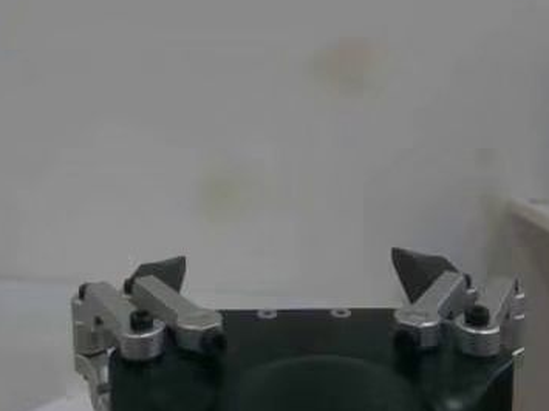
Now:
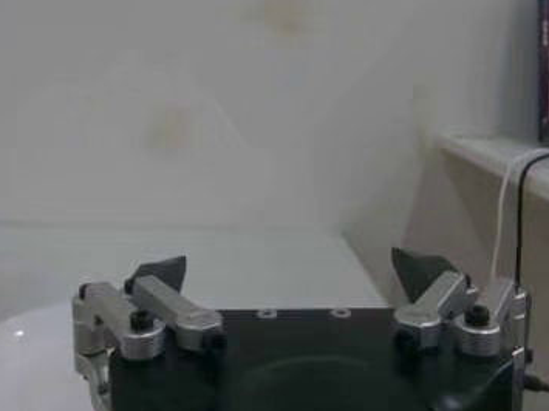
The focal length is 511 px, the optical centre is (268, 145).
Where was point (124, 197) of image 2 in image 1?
[172, 256]
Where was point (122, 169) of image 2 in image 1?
[171, 227]
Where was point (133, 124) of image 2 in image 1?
[184, 181]
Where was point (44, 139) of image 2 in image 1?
[93, 195]
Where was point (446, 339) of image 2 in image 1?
on the gripper
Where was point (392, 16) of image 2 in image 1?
[458, 70]
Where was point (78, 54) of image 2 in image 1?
[130, 109]
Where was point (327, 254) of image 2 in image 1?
hidden
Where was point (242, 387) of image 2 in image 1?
on the gripper
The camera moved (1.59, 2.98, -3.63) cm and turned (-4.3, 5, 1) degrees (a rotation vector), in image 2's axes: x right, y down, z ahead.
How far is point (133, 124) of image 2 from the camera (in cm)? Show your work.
In image 1: (184, 181)
Lens distortion: small
With the camera's turn undone = (184, 181) rotated by (4.3, -5, -1) degrees = (138, 145)
Disparity in y = 145 - 124 = 21 px
Pixels from centre = 145 - 145 = 0 px
Depth = (focal length * move down - pixels from centre * move ahead) / disparity = (511 * 2.98 - 0 * (-3.63)) / 21 = (1522.78 - 0) / 21 = 1522.78 / 21 = 72.5 cm
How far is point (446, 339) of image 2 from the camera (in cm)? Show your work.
In image 1: it moves with the camera, so can't triangulate
Depth ≈ 15.3 cm
